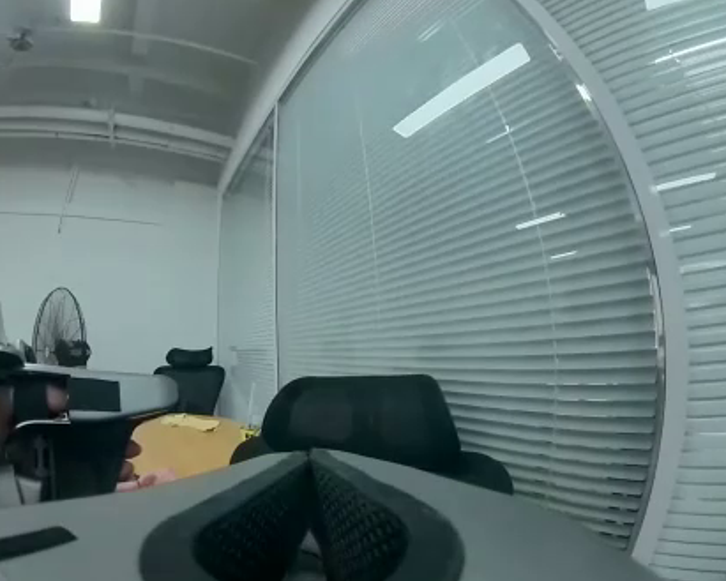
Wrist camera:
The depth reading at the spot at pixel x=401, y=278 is 0.62 m.
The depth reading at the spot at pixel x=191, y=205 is 2.03 m.
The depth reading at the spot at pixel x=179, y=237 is 1.91 m.
